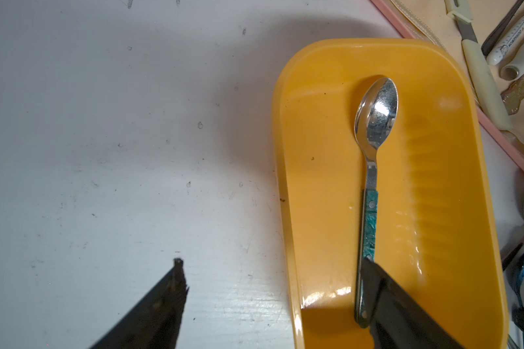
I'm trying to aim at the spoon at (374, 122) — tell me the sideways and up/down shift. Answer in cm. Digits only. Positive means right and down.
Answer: (+9.5, -1.6)
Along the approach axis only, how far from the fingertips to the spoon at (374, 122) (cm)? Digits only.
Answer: 13.0
